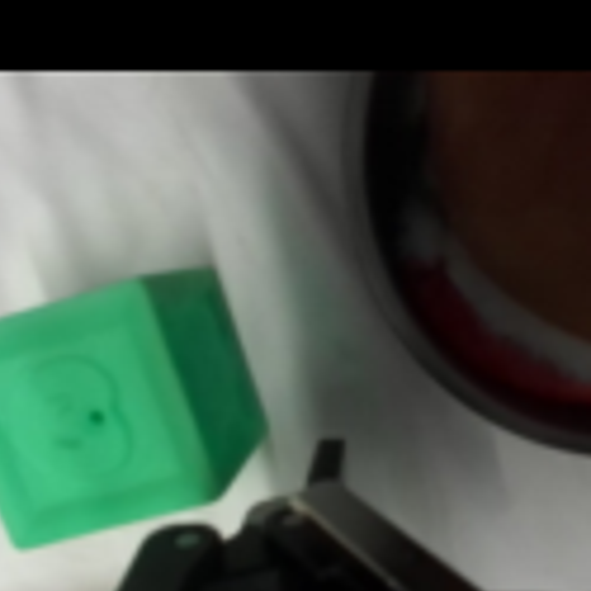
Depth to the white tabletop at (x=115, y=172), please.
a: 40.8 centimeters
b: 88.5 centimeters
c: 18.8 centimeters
c
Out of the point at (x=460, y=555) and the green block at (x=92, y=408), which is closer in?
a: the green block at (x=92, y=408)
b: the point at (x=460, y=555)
a
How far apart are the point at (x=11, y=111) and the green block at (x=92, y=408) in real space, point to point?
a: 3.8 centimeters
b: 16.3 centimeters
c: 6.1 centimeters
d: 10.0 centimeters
d
